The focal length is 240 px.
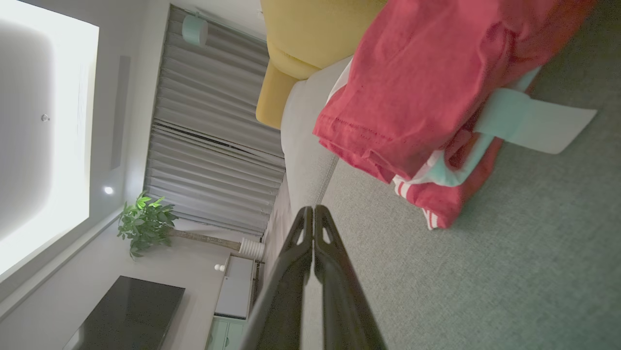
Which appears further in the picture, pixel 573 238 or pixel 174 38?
pixel 174 38

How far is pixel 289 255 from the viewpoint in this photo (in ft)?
0.26

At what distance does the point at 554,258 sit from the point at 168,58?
4079 millimetres

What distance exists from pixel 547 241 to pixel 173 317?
301.6 centimetres

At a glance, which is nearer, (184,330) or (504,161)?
(504,161)

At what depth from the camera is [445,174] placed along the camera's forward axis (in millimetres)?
142

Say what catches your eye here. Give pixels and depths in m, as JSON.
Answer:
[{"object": "leafy plant", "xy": [145, 223], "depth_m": 3.013}, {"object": "garment", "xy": [427, 87], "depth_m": 0.131}, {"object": "pale label", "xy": [533, 122], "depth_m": 0.126}]

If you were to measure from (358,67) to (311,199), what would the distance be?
0.48 meters

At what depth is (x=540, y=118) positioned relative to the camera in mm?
123

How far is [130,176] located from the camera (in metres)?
3.58

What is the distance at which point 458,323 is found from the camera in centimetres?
13.9

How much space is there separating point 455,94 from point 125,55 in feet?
12.82

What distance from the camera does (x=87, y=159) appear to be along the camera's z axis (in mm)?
2633

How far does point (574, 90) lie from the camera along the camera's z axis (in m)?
0.11

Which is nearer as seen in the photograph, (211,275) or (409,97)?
(409,97)

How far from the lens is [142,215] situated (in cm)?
302.8

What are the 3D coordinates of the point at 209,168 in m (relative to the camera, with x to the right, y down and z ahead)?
(-1.584, -0.399, 3.738)

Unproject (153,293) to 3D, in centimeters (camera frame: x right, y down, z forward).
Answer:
(-169.6, 106.1, 252.5)
